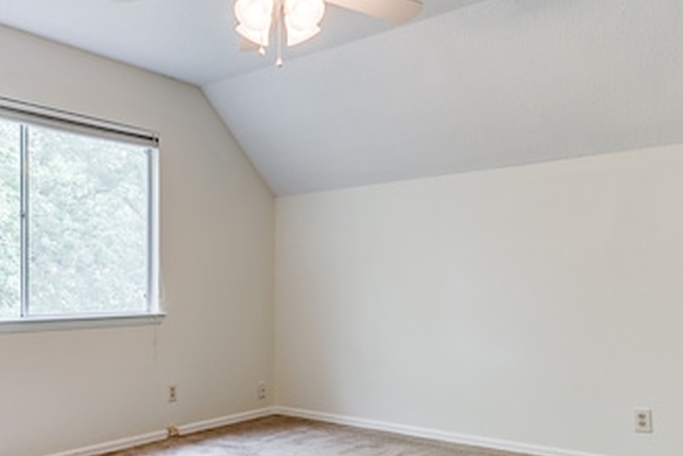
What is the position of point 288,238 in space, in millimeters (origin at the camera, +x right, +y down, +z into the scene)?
(-436, 95, 5109)

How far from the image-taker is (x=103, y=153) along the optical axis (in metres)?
3.93

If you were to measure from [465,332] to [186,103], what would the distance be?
2.42 meters

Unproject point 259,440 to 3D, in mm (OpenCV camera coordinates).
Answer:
(-541, 1390, 4055)

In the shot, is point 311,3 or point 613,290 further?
point 613,290

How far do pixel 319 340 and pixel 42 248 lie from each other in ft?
7.16

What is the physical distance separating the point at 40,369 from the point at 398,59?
2.66 metres

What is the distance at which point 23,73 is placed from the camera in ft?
11.4

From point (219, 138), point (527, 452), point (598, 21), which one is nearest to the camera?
point (598, 21)

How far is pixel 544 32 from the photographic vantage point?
3418mm

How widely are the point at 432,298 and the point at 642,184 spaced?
1.38 meters

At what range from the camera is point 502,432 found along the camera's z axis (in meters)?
4.04

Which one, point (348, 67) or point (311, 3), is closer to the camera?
point (311, 3)

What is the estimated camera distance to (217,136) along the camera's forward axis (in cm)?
470

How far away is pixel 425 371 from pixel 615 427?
1170 millimetres

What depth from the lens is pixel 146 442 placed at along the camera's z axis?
12.8ft

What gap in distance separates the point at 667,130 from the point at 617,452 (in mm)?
1754

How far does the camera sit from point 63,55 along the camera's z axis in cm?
368

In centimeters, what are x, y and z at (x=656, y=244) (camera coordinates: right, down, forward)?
(166, 11, 371)

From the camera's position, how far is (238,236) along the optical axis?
4.81 metres

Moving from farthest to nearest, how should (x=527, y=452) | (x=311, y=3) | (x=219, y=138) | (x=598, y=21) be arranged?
(x=219, y=138) → (x=527, y=452) → (x=598, y=21) → (x=311, y=3)

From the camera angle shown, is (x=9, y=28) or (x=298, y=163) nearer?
(x=9, y=28)

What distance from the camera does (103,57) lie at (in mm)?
3892
